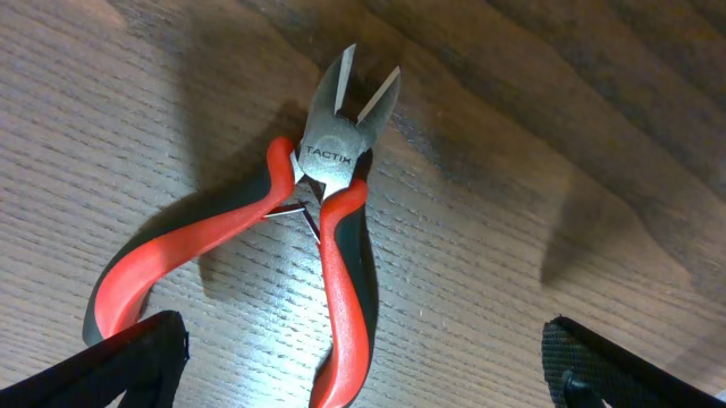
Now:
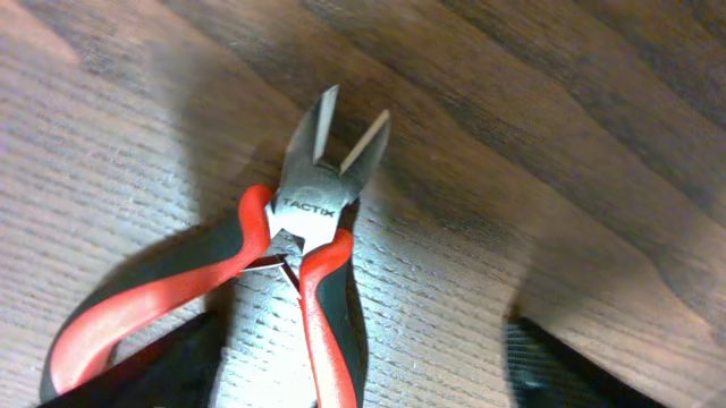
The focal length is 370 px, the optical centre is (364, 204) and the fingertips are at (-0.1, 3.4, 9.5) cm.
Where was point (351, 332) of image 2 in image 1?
[364, 276]
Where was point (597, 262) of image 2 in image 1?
[588, 214]
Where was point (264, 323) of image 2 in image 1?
[284, 272]
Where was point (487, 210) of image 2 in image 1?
[487, 164]
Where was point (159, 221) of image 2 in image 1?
[191, 175]
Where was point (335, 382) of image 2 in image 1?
[350, 321]
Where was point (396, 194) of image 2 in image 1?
[405, 147]
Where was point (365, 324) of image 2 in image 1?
[376, 273]
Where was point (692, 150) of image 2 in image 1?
[671, 108]
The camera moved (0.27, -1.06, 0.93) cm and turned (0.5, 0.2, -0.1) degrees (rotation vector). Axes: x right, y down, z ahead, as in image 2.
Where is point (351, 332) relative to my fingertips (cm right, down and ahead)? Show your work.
Same point in image 1: (364, 276)
Lens distortion: small
Without the rotation = (364, 276) rotated by (-0.5, -0.2, 0.1) degrees = (363, 279)
Parallax in y = 279 - 332 = -53 px
Pixels from centre = 279 - 204 = 75 px
Depth = (focal length * move down - pixels from centre * move ahead) / parallax = (370 * (-1.06) - 75 * 0.93) / (-53) = (-392.2 - 69.75) / (-53) = -461.95 / (-53) = 8.7 cm
Right of the camera = (x - centre x) * depth / focal length = (351 - 364) * 8.7 / 370 = -0.3 cm
Down from the camera = (y - centre y) * depth / focal length = (332 - 204) * 8.7 / 370 = 3.0 cm
From the fingertips = (right, down, depth) - fingertips = (-0.3, 3.0, 8.7) - (-0.1, 3.4, 9.5) = (-0.2, -0.4, -0.8) cm
Would the fingertips close on that exact spot? yes
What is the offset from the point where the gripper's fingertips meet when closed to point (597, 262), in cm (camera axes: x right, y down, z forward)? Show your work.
Same point in image 1: (588, 214)
Lens distortion: small
Without the rotation = (588, 214) rotated by (-0.5, -0.2, 0.1) degrees = (586, 218)
Parallax in y = 218 - 262 = -44 px
Pixels from centre = 218 - 204 = 14 px
Depth = (focal length * move down - pixels from centre * move ahead) / parallax = (370 * (-1.06) - 14 * 0.93) / (-44) = (-392.2 - 13.02) / (-44) = -405.22 / (-44) = 9.2 cm
Right of the camera = (x - centre x) * depth / focal length = (597 - 364) * 9.2 / 370 = 5.8 cm
Down from the camera = (y - centre y) * depth / focal length = (262 - 204) * 9.2 / 370 = 1.4 cm
From the fingertips = (right, down, depth) - fingertips = (5.8, 1.4, 9.2) - (-0.1, 3.4, 9.5) = (5.9, -2.0, -0.3) cm
Would the fingertips close on that exact spot? no
